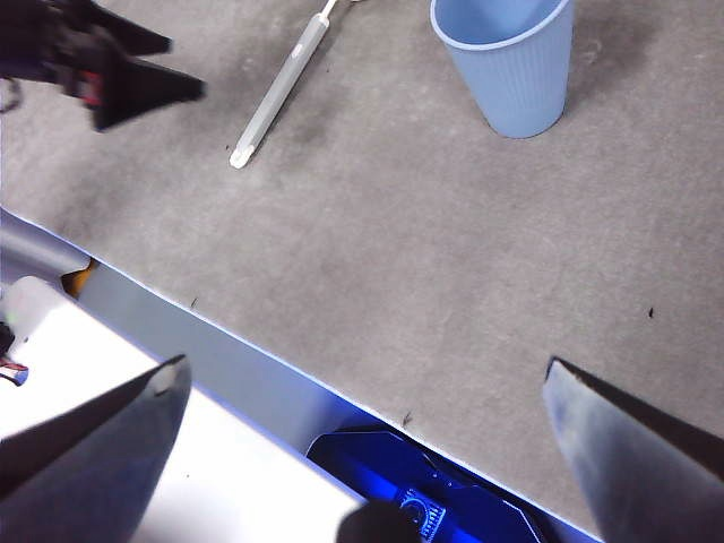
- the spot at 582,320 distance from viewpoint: 315 millimeters
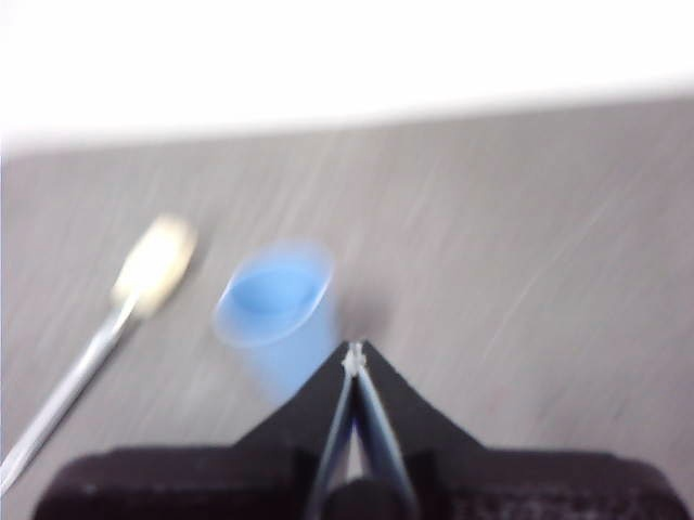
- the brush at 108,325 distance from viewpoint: 512 millimeters
